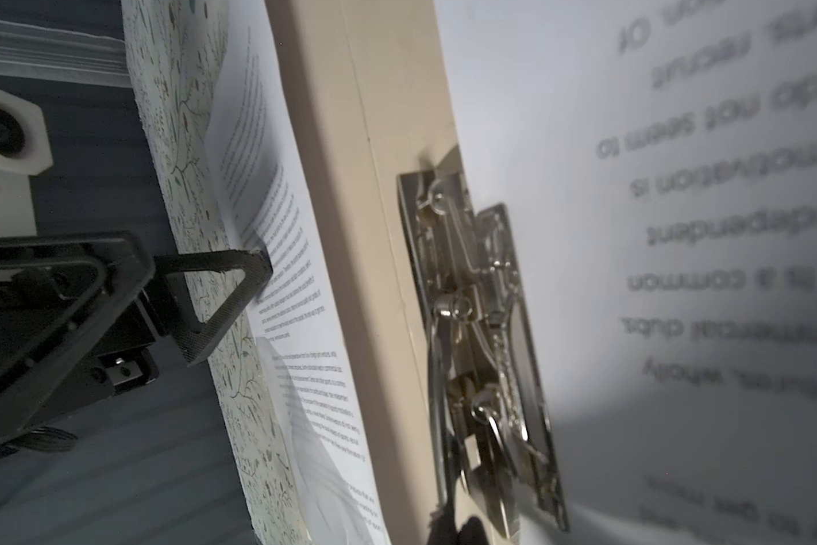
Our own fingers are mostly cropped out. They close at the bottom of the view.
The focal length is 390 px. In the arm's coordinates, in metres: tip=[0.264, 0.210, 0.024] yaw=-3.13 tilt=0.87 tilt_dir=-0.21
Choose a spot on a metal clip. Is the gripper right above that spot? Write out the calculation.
Metal clip: pixel (490, 419)
Where the gripper would land: (495, 511)
Gap right in the picture ~ -0.002 m
Gap up in the picture ~ 0.025 m
Picture right, in the arm's axes = (cos(yaw), sin(yaw)) = (cos(-3.13), sin(-3.13)) = (-1.000, -0.012)
Picture up, in the arm's axes = (-sin(yaw), cos(yaw)) = (0.012, -1.000)
Move = gap right * picture right + gap up * picture up = -0.002 * (-1.000, -0.012) + 0.025 * (0.012, -1.000) = (0.002, -0.025) m
Target = tip + move = (0.264, 0.210) + (0.002, -0.025) = (0.266, 0.185) m
Distance to move = sqrt(0.002**2 + (-0.025)**2) = 0.025 m
Lined up (within 0.02 m)? 0.025 >= 0.02, so no
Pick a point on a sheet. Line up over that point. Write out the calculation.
Sheet: pixel (257, 175)
Where the gripper would land: (495, 511)
Gap right in the picture ~ -0.184 m
Gap up in the picture ~ 0.084 m
Picture right, in the arm's axes = (cos(yaw), sin(yaw)) = (cos(-3.13), sin(-3.13)) = (-1.000, -0.012)
Picture up, in the arm's axes = (-sin(yaw), cos(yaw)) = (0.012, -1.000)
Move = gap right * picture right + gap up * picture up = -0.184 * (-1.000, -0.012) + 0.084 * (0.012, -1.000) = (0.185, -0.082) m
Target = tip + move = (0.264, 0.210) + (0.185, -0.082) = (0.449, 0.128) m
Distance to move = sqrt(0.185**2 + (-0.082)**2) = 0.202 m
Lined up already (within 0.02 m)? 0.202 >= 0.02, so no
